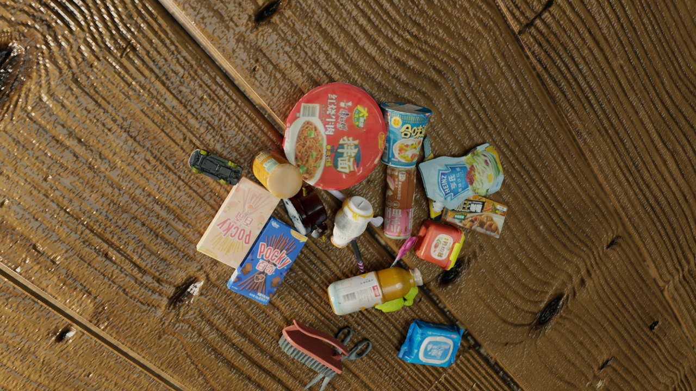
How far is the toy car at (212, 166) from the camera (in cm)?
86.5
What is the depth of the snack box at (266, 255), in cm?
95.0
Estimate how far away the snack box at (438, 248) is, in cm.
105.5
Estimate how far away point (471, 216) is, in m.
1.077
